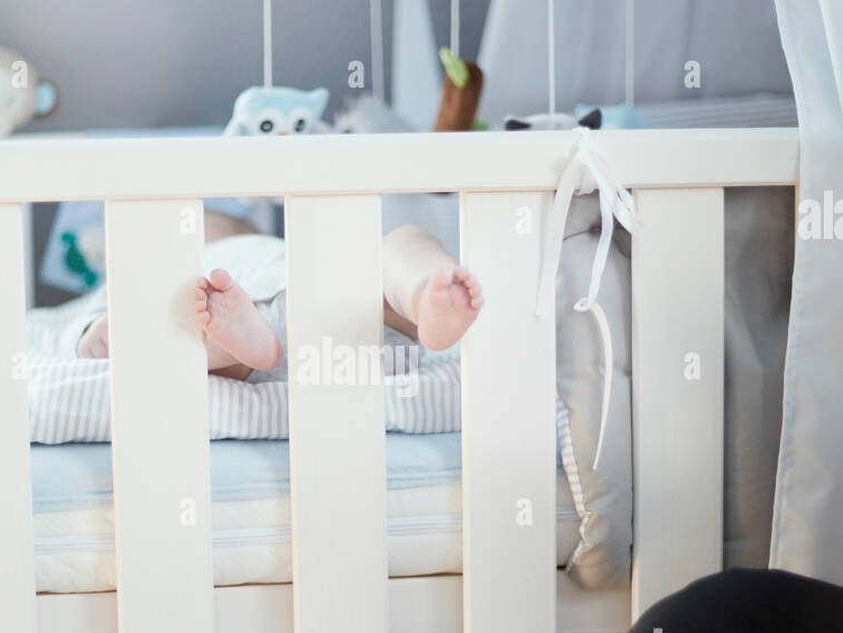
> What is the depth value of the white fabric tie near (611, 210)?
1.18 m.
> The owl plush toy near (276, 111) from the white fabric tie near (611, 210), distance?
0.63 m.
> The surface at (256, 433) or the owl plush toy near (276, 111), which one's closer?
The surface at (256, 433).
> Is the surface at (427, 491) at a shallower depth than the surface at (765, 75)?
Yep.
